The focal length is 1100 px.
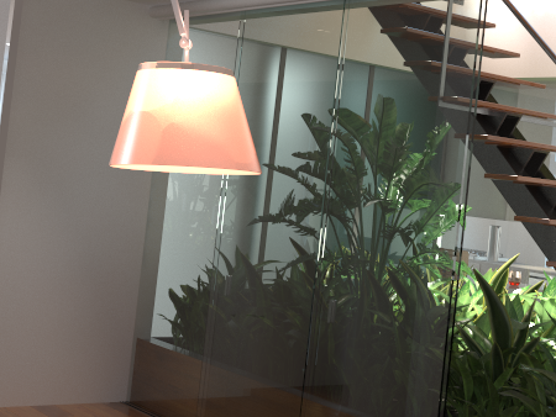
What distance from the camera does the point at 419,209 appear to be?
459 cm

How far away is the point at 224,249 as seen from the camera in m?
5.83

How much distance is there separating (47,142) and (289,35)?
5.33 feet

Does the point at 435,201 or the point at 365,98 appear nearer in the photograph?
the point at 435,201

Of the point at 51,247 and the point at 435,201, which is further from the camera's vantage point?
the point at 51,247

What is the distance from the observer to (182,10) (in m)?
6.21

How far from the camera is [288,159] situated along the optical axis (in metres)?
5.41

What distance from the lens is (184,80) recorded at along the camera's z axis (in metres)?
2.49

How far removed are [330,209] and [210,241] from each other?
1117mm

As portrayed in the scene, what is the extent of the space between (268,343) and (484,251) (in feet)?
8.93

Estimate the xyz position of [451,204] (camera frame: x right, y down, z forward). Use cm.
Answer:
(71, -2, 443)

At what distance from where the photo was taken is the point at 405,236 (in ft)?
15.2

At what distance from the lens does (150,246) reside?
6579 millimetres

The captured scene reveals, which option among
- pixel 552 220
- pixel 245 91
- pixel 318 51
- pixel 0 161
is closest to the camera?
pixel 552 220

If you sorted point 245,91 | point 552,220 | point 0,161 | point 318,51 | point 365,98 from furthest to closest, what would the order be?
point 0,161
point 245,91
point 318,51
point 365,98
point 552,220

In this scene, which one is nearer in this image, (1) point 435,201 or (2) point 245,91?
(1) point 435,201

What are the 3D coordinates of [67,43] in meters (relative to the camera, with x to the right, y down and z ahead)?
(-1.18, -0.93, 6.28)

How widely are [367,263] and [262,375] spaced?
960mm

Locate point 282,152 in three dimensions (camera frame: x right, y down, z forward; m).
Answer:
(0.02, -0.28, 5.46)

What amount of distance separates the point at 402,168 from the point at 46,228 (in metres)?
2.44

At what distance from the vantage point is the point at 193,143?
2.45 metres

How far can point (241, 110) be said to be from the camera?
2.57 m

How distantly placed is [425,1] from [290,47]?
39.5 inches
